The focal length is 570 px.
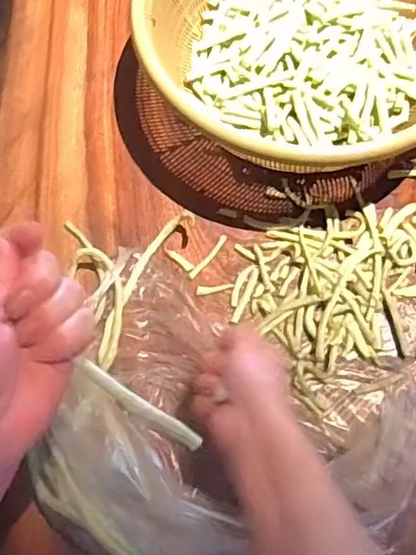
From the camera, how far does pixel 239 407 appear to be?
386mm

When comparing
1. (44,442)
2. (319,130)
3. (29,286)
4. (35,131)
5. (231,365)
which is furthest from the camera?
(35,131)

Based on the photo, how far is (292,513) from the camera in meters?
0.342

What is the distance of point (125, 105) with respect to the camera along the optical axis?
610 mm

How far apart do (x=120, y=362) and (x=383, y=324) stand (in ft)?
0.793

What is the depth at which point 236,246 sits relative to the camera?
1.823 feet

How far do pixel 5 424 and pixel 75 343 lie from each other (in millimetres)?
49

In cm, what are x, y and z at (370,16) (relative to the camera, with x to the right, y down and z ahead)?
(17.1, -27.5, 58.2)

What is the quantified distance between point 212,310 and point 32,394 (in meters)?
0.268

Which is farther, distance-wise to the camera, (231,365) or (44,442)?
(44,442)

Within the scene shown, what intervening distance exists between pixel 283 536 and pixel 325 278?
0.247 m

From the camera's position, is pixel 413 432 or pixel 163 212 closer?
pixel 413 432

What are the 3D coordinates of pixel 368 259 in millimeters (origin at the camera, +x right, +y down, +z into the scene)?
(150, -18, 539)

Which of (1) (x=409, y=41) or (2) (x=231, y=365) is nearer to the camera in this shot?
(2) (x=231, y=365)

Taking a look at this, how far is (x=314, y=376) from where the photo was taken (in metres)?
0.515

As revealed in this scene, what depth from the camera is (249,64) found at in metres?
0.573

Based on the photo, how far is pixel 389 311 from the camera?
20.72 inches

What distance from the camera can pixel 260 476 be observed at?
0.359m

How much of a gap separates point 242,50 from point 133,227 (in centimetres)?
21.8

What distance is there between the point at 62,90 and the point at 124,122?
0.080 metres

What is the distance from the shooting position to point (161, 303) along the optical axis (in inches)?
21.14

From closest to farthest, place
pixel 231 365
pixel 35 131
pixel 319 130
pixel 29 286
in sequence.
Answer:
pixel 29 286 → pixel 231 365 → pixel 319 130 → pixel 35 131

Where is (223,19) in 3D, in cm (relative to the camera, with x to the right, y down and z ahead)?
(1.7, -28.5, 60.7)
